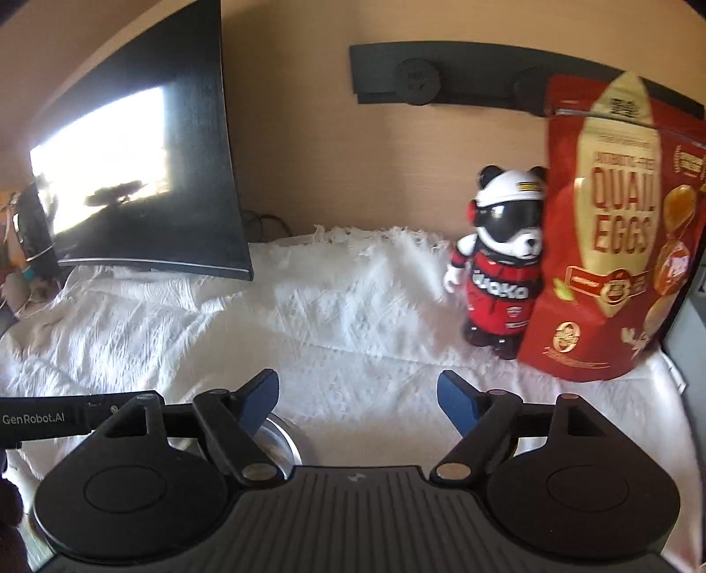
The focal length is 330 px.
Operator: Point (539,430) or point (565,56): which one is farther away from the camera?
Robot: point (565,56)
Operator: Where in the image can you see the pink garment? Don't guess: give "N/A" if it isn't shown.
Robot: N/A
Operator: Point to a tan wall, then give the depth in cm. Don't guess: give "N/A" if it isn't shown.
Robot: (336,146), 43.8 centimetres
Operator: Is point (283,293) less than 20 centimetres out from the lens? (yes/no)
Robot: no
